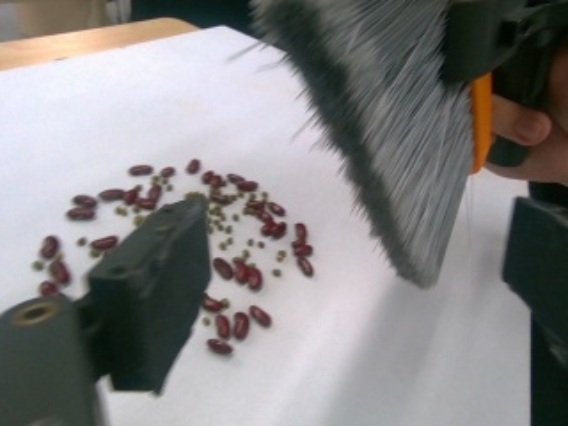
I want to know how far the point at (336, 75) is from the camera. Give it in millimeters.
78
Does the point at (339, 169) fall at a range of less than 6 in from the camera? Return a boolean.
false
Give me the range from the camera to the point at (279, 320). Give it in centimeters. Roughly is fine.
23
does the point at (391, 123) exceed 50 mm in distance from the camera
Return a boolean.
true
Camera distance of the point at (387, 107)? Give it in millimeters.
93
